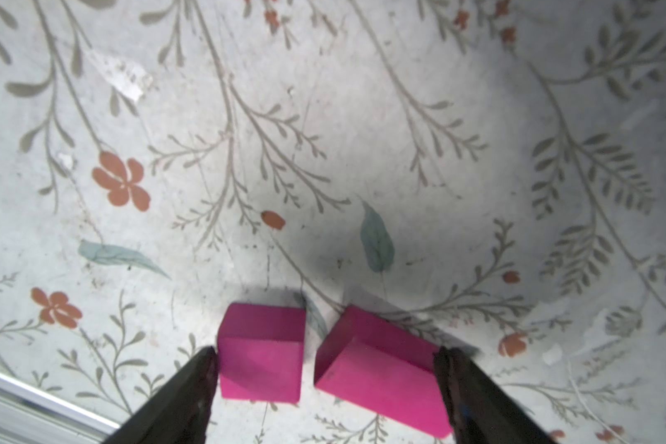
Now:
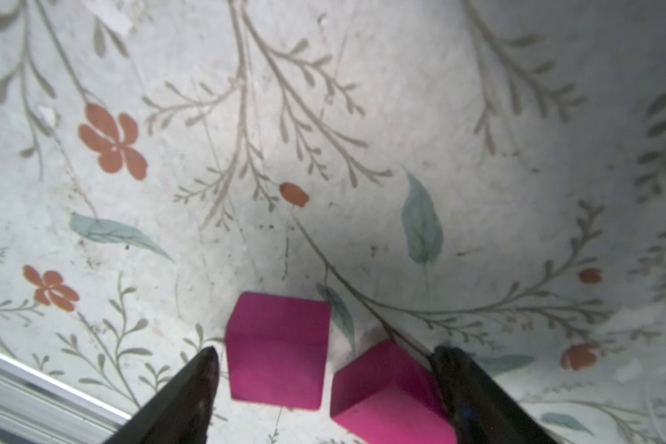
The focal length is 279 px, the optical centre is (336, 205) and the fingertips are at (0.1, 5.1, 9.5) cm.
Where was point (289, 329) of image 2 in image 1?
[271, 333]
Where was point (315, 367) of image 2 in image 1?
[295, 364]
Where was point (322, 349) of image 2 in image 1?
[300, 349]
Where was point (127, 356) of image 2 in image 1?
[124, 368]
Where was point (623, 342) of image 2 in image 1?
[544, 330]
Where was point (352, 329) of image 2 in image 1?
[326, 331]
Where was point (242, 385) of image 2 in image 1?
[231, 386]
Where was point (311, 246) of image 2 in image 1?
[288, 261]
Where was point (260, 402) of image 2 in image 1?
[247, 399]
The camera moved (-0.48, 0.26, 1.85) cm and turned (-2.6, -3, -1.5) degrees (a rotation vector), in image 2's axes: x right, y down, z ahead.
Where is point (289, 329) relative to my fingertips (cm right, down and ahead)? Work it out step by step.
Match in image 1: (271, 333)
Lens distortion: small, but non-square pixels can throw off triangulation
Depth by eye ~ 8.0 cm
Right of the camera ~ -1.3 cm
Down from the camera ~ 3.3 cm
Offset = (right, down, depth) - fingertips = (-1.3, 3.3, 8.0) - (0.1, 5.1, 9.5) = (-1.4, -1.8, -1.5) cm
Between the fingers? no
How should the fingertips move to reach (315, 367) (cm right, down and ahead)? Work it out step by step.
Match in image 1: (295, 364)
Lens distortion: small
Corrected for the turn = (295, 364) rotated by (2.6, 3, 1.5) degrees = (307, 346)
Parallax in y = 346 - 367 = -21 px
Pixels from centre = 346 - 205 = 141 px
Depth = (focal length * move down - pixels from centre * move ahead) / parallax = (279 * 0.26 - 141 * 1.85) / (-21) = (72.54 - 260.85) / (-21) = -188.31 / (-21) = 9.0 cm
Right of the camera ~ -0.7 cm
Down from the camera ~ 4.8 cm
Offset = (right, down, depth) - fingertips = (-0.7, 4.8, 9.0) - (0.1, 5.1, 9.5) = (-0.8, -0.3, -0.5) cm
Between the fingers? yes
